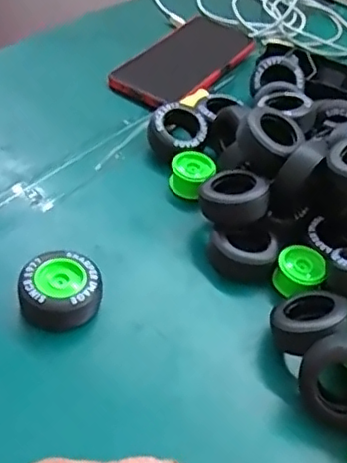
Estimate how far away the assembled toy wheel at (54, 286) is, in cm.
37.8
